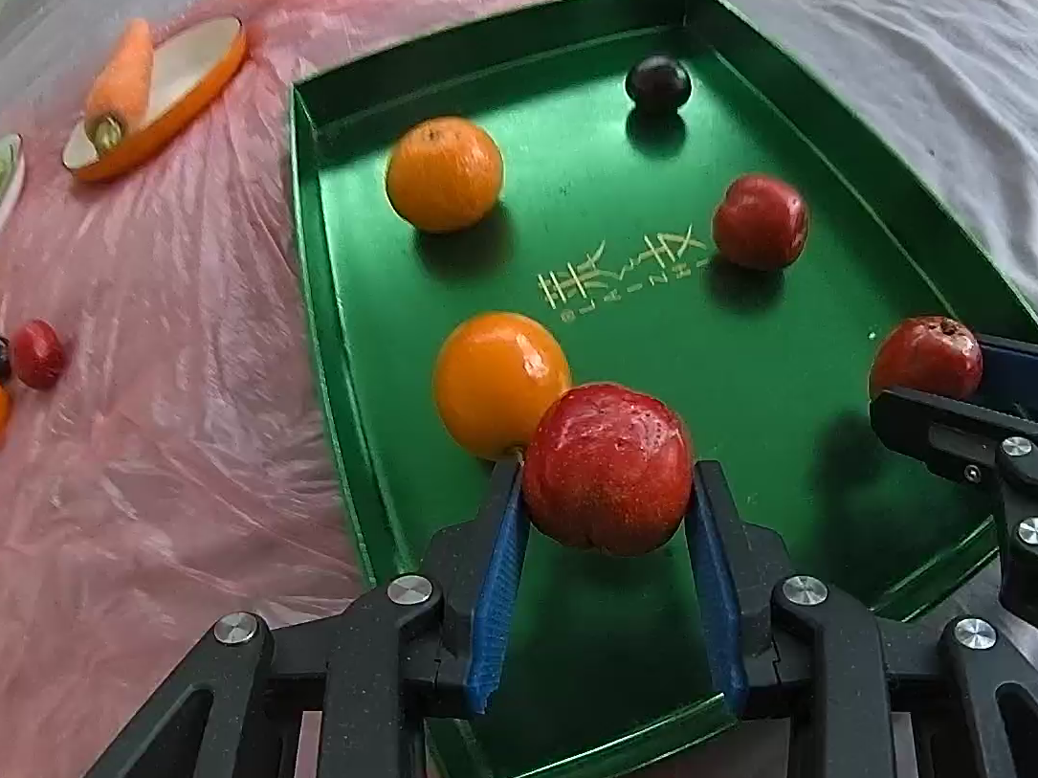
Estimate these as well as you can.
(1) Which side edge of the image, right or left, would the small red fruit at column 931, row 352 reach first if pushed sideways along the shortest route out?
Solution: right
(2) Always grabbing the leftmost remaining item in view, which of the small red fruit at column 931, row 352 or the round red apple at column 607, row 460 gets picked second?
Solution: the small red fruit
